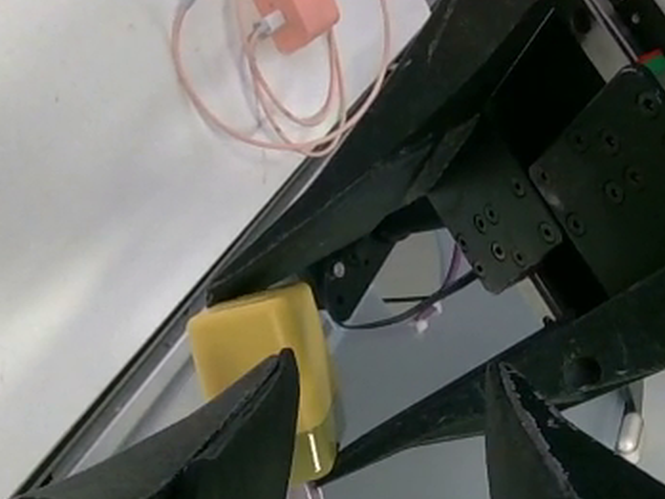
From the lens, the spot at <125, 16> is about 398 mm away.
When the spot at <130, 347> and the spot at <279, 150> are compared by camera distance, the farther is the spot at <279, 150>.
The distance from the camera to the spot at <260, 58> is 473 mm.
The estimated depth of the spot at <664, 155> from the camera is 154 mm.
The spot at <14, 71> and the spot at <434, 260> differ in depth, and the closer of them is the spot at <14, 71>.
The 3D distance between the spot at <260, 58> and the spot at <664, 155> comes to 352 mm.
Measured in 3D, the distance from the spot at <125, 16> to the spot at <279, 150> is 120 mm.
